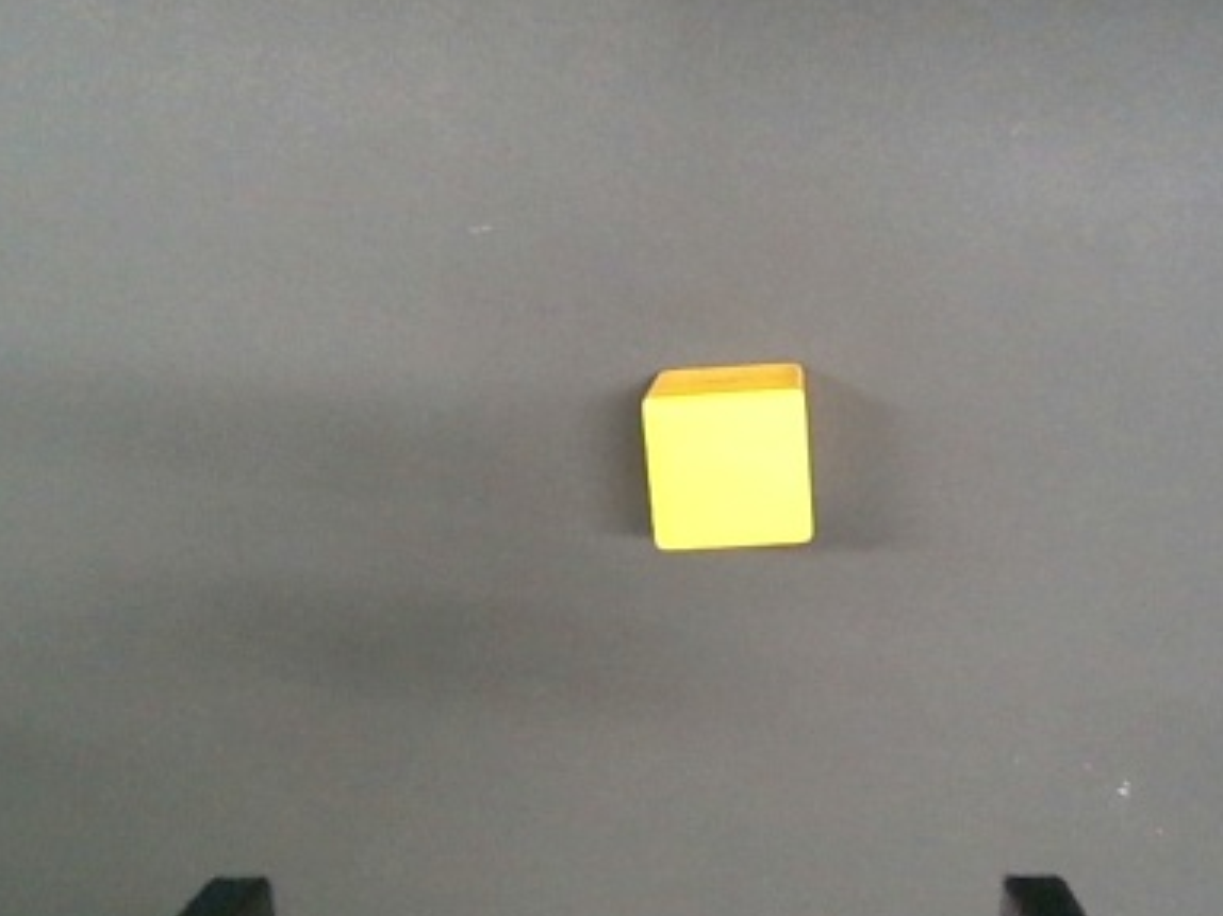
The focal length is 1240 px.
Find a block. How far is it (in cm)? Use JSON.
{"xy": [726, 429], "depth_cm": 38.1}
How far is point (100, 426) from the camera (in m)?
0.45
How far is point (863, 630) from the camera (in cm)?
45.0
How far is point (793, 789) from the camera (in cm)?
46.8
